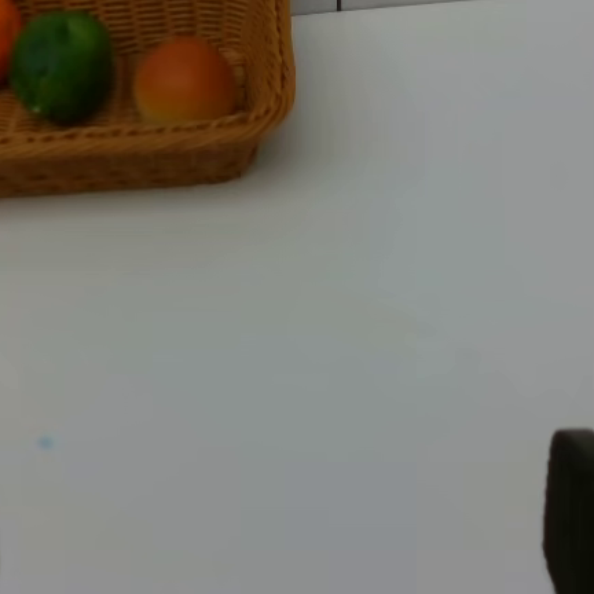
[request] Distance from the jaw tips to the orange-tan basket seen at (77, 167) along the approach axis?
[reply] Estimated 39.1 cm.
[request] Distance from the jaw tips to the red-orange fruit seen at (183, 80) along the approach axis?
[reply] Estimated 42.9 cm.
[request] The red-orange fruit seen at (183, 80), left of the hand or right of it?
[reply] Pretty sure it's left.
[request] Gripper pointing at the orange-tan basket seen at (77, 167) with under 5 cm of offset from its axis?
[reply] No
